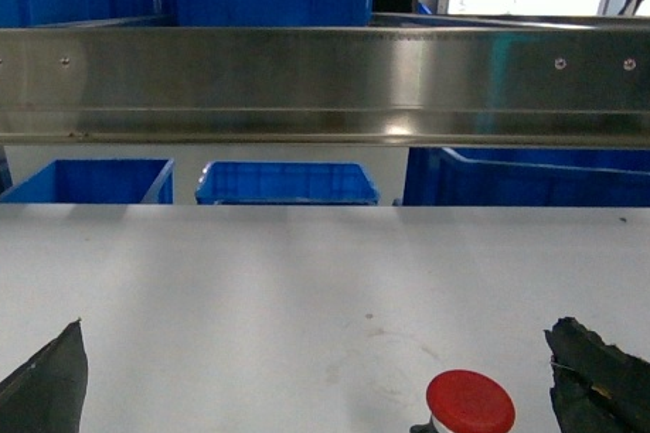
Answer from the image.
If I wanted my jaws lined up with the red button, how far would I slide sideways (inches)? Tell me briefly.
Just about 3.2 inches to the right.

